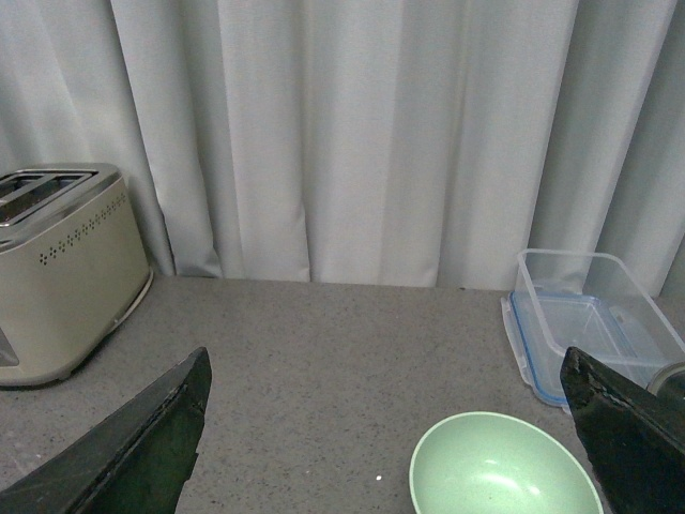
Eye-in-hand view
**Question:** From the camera, how far is pixel column 270, row 187?
Options: 116.1cm | 56.5cm | 238.5cm | 490.2cm
**Answer:** 56.5cm

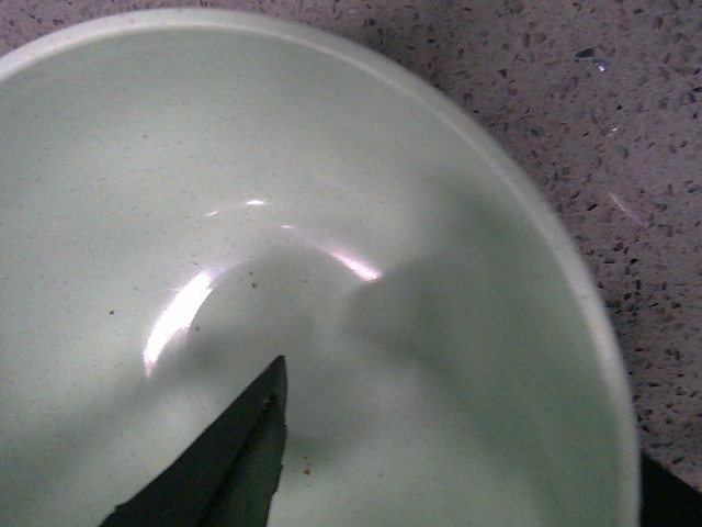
**Question:** From the camera, how far is the green bowl at column 329, row 264?
Options: 19.2cm | 6.8cm | 11.4cm
**Answer:** 11.4cm

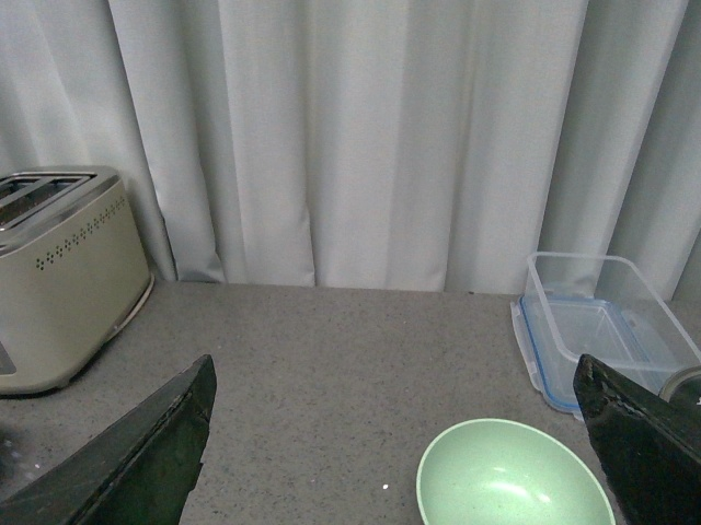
**Question:** From the camera, how far is the green bowl at column 513, row 478?
Options: 22.2cm | 36.6cm
**Answer:** 36.6cm

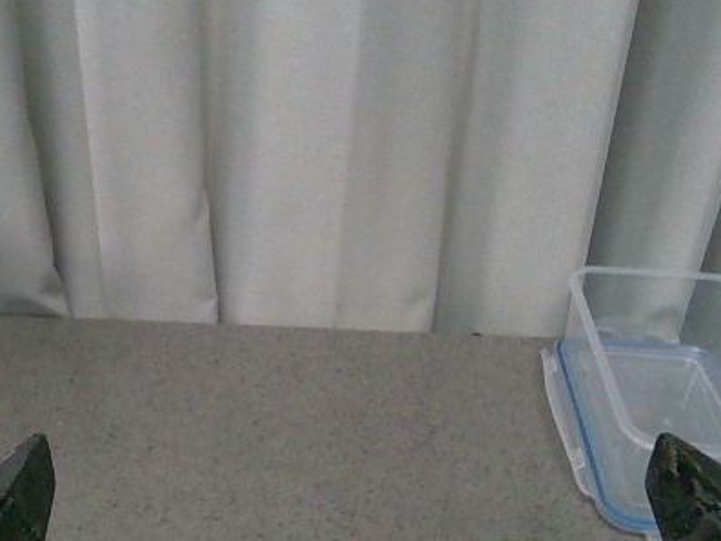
**Question:** From the camera, how far is pixel column 502, row 2?
Options: 53.2cm | 36.1cm
**Answer:** 53.2cm

